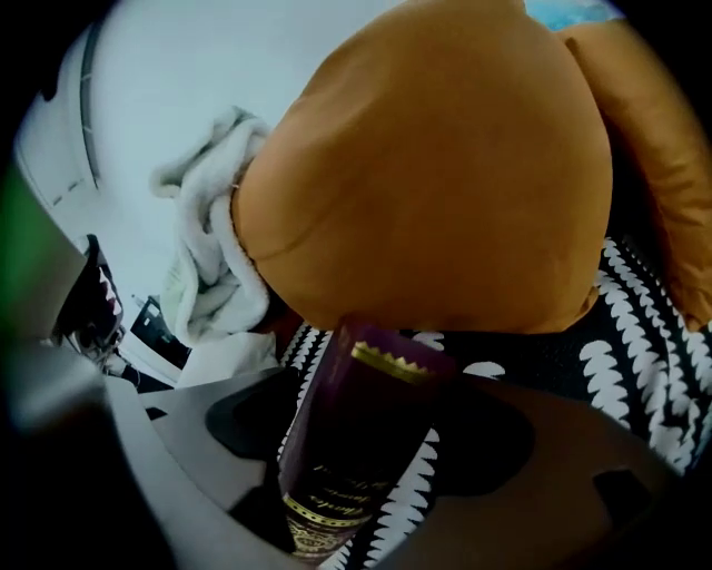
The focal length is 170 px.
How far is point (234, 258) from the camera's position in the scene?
10.23 inches

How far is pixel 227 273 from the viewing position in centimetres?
34.9

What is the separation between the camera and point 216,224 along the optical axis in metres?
0.226

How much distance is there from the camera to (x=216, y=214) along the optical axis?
0.726 feet

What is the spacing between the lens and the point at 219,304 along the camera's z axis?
1.164ft

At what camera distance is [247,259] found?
0.275 meters
